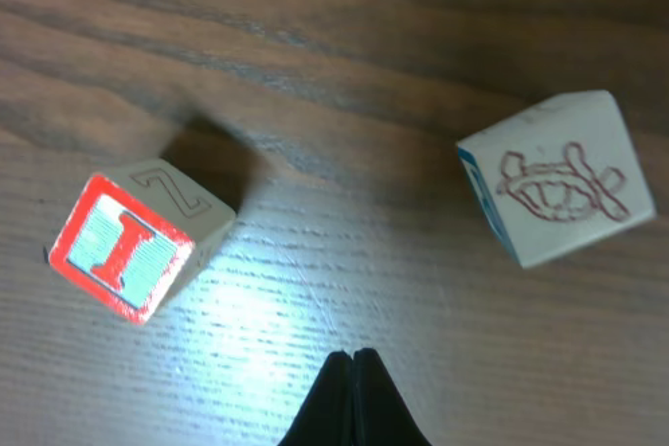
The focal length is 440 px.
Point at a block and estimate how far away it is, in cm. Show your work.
Location: (149, 223)
Opposite edges: (96, 297), (180, 173)
Apparent size = √((180 − 96)² + (297 − 173)²) = 150 px
Physical size ≈ 3.9 cm
Depth = focal length × physical size ÷ apparent size = 440 × 3.9 ÷ 150 = 11.4 cm
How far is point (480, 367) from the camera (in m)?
0.139
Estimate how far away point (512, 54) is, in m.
0.115
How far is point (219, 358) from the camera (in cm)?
14.7
